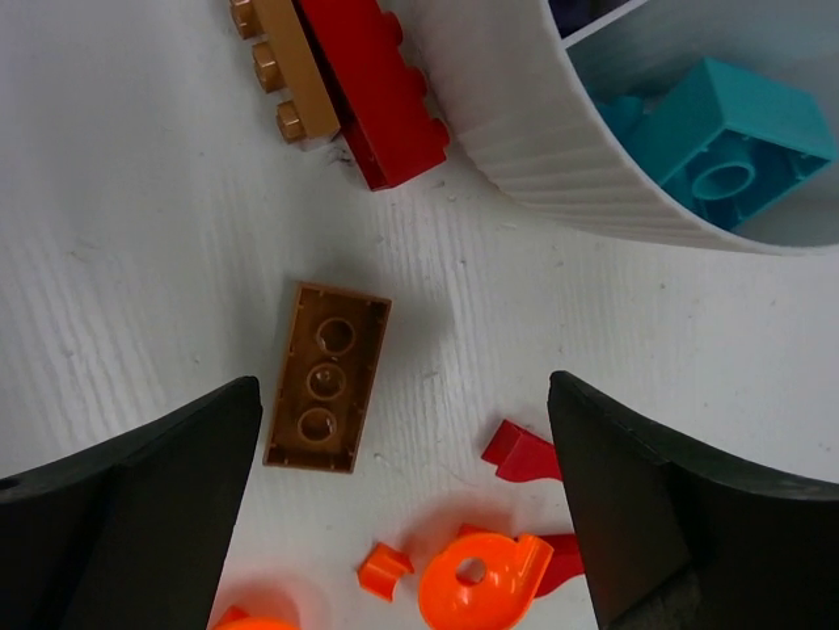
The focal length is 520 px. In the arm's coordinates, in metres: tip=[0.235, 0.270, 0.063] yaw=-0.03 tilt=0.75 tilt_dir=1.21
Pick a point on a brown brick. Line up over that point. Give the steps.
Brown brick: pixel (325, 378)
Spot straight below the gripper: (380, 359)
Error right in the picture: about -0.019 m
Error up in the picture: about -0.007 m
Picture right, in the arm's axes = (cos(yaw), sin(yaw)) = (cos(-0.03), sin(-0.03)) = (1.000, -0.030)
Picture up, in the arm's axes = (-sin(yaw), cos(yaw)) = (0.030, 1.000)
Move = error right * picture right + error up * picture up = -0.019 * (1.000, -0.030) + (-0.007) * (0.030, 1.000) = (-0.019, -0.006) m
Target = tip + move = (0.235, 0.270) + (-0.019, -0.006) = (0.216, 0.264) m
Length of the move = sqrt((-0.019)^2 + (-0.006)^2) = 0.01992 m
Lined up already (within 0.02 m)? 0.01992 < 0.02, so yes
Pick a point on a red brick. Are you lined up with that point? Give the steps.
Red brick: pixel (380, 92)
Spot straight below the gripper: (380, 359)
Error right in the picture: about -0.002 m
Error up in the picture: about 0.082 m
Picture right, in the arm's axes = (cos(yaw), sin(yaw)) = (cos(-0.03), sin(-0.03)) = (1.000, -0.030)
Picture up, in the arm's axes = (-sin(yaw), cos(yaw)) = (0.030, 1.000)
Move = error right * picture right + error up * picture up = -0.002 * (1.000, -0.030) + 0.082 * (0.030, 1.000) = (0.000, 0.082) m
Target = tip + move = (0.235, 0.270) + (0.000, 0.082) = (0.235, 0.352) m
Length of the move = sqrt(0.000^2 + 0.082^2) = 0.082 m
Lined up (within 0.02 m)? 0.082 >= 0.02, so no
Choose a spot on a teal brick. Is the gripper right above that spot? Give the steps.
Teal brick: pixel (728, 145)
Spot straight below the gripper: (380, 359)
Error right in the picture: about 0.060 m
Error up in the picture: about 0.061 m
Picture right, in the arm's axes = (cos(yaw), sin(yaw)) = (cos(-0.03), sin(-0.03)) = (1.000, -0.030)
Picture up, in the arm's axes = (-sin(yaw), cos(yaw)) = (0.030, 1.000)
Move = error right * picture right + error up * picture up = 0.060 * (1.000, -0.030) + 0.061 * (0.030, 1.000) = (0.062, 0.059) m
Target = tip + move = (0.235, 0.270) + (0.062, 0.059) = (0.297, 0.329) m
Length of the move = sqrt(0.062^2 + 0.059^2) = 0.086 m
Lined up (within 0.02 m)? 0.086 >= 0.02, so no
